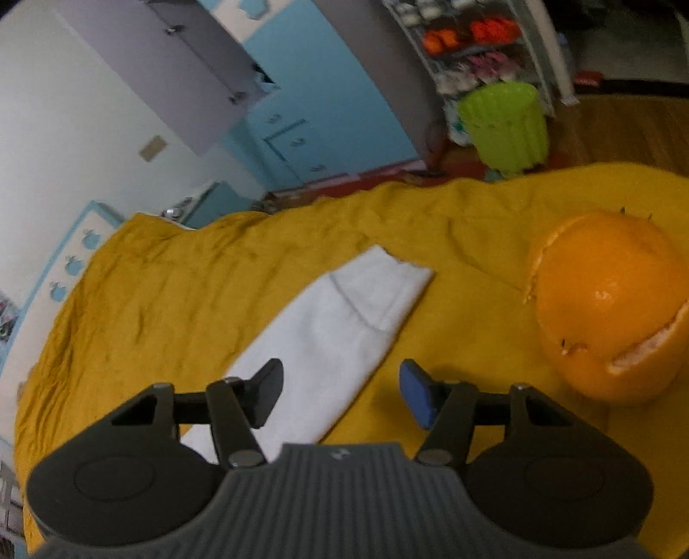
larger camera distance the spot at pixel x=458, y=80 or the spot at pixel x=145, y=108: the spot at pixel x=145, y=108
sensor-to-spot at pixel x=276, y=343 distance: 0.290 m
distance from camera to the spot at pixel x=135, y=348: 0.637 m
